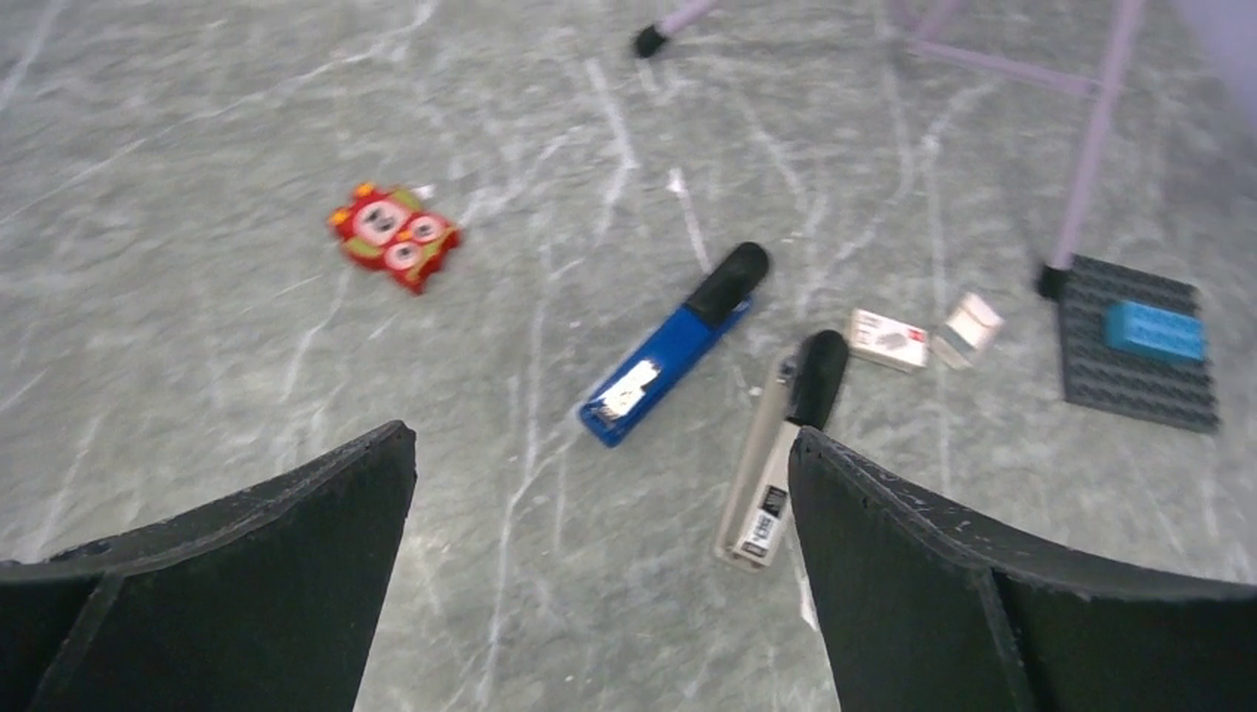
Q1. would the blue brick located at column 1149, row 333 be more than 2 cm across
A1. yes

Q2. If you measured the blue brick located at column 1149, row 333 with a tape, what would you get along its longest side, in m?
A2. The real-world length of the blue brick located at column 1149, row 333 comes to approximately 0.071 m.

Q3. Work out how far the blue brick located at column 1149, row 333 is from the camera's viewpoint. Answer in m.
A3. The range from the camera to the blue brick located at column 1149, row 333 is 0.472 m.

